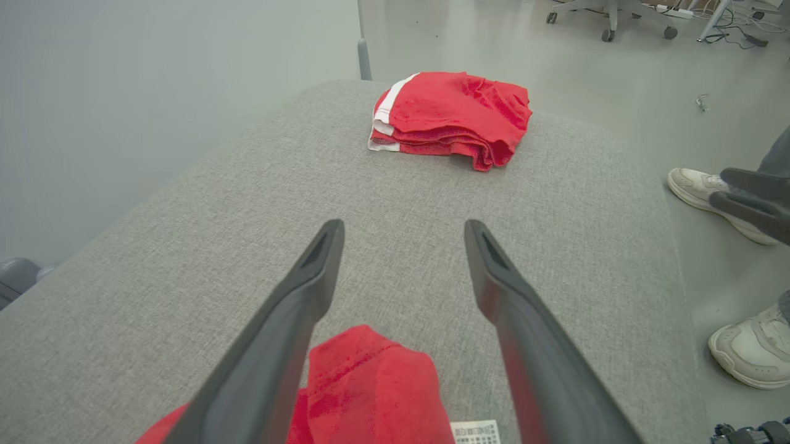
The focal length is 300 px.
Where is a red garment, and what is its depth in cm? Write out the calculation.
Pixel: (445, 113)
Edges: (377, 103), (525, 131)
Size in the image = √((525 - 377)² + (131 - 103)²) = 151 px
Physical size ≈ 16.0 cm
Distance = focal length · physical size / size in the image = 300 · 16.0 / 151 = 31.8 cm
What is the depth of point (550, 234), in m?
0.244
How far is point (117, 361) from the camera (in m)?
0.174
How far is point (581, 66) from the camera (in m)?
1.403
